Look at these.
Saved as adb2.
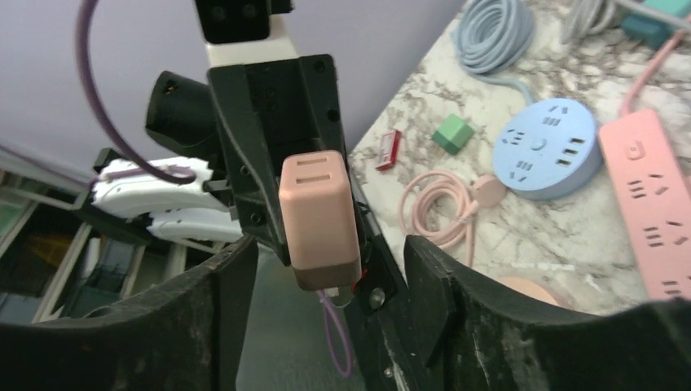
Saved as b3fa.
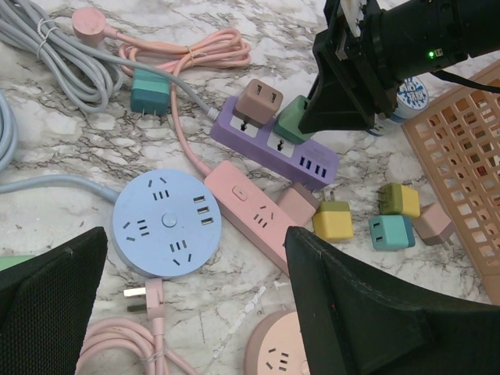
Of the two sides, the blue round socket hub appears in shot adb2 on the right.
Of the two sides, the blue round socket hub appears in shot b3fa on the left.
